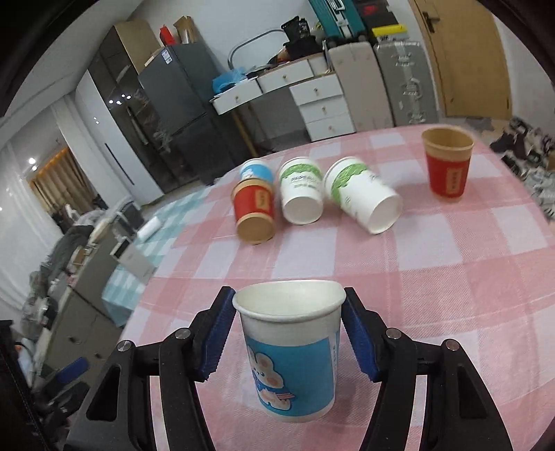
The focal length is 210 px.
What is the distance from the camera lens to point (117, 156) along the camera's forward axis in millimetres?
2029

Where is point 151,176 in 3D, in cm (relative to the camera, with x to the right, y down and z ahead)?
(-174.1, -83.1, 226.2)

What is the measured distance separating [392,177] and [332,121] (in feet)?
4.371

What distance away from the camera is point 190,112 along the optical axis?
1.465 meters

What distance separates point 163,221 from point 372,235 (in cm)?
90.6

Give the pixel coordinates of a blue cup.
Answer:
[257,172]

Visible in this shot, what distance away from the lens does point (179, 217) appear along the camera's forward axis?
0.784 meters

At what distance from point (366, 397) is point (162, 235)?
2.752ft

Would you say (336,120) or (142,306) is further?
(336,120)

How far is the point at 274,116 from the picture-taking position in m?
1.850

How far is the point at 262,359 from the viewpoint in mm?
92

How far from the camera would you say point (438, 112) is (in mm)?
1345

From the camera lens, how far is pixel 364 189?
216 millimetres

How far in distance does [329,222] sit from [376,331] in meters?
0.219

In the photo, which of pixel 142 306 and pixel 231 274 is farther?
pixel 142 306

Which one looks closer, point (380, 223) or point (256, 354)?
point (256, 354)

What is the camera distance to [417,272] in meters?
0.184

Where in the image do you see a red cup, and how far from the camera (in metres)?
[447, 167], 0.183 metres

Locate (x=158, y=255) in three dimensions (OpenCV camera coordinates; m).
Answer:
(-0.445, 0.051, 0.640)

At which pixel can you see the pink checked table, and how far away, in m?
[434, 278], 0.171 m
